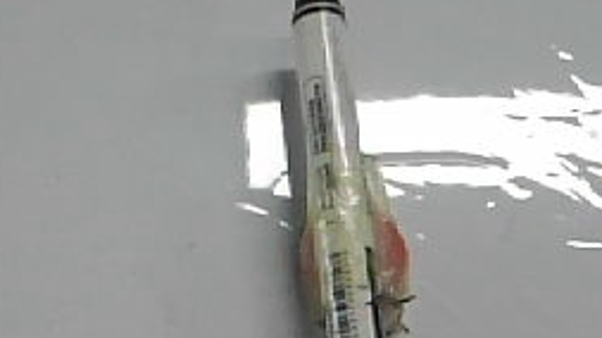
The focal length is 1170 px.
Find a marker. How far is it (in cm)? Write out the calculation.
Location: (355, 258)
Edge pixels: (302, 242), (394, 218)
Span in the image = sqrt((394 - 302)**2 + (242 - 218)**2) = 95 px
Physical span ~ 2.7 cm
Depth = focal length * physical span / span in the image = 1170 * 2.7 / 95 = 33.3 cm
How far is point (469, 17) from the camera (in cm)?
36.3
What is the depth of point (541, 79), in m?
0.356
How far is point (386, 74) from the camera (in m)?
0.355
